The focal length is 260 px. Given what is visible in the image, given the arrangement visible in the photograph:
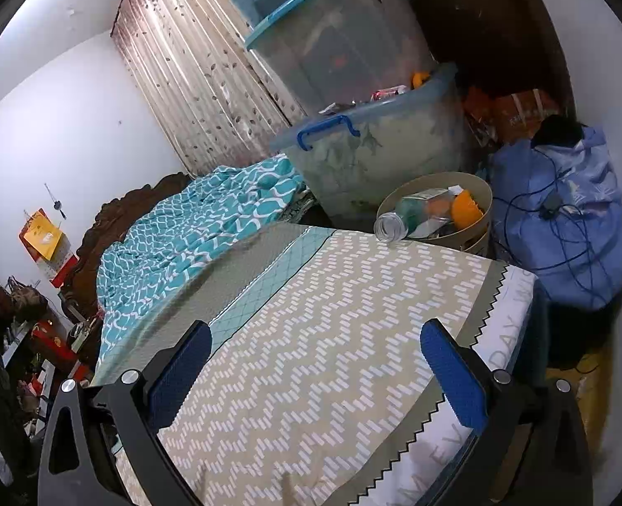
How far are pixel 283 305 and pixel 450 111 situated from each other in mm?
595

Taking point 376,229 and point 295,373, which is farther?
point 376,229

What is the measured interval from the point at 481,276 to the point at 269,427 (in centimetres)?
27.0

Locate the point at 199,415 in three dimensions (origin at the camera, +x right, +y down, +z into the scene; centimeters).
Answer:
(-14.7, 21.1, 26.3)

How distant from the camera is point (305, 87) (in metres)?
0.541

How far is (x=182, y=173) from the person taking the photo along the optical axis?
2.332 m

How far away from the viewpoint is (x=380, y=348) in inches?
9.20

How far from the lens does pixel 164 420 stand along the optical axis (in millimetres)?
63

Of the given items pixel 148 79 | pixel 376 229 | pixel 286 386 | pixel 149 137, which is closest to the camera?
pixel 286 386

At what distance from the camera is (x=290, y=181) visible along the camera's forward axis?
2.640 ft

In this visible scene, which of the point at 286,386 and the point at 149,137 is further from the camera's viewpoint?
the point at 149,137

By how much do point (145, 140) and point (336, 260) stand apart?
2.636 m

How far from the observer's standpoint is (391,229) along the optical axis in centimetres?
32.9

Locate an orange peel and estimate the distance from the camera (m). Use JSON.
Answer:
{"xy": [465, 207], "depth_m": 0.345}

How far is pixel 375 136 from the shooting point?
0.469 m

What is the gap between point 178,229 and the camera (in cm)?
151.6

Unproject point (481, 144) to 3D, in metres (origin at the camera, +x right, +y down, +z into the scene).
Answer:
(0.722, -0.464, 0.846)

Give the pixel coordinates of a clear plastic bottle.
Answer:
[393, 226]

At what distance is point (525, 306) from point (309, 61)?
24.21 inches
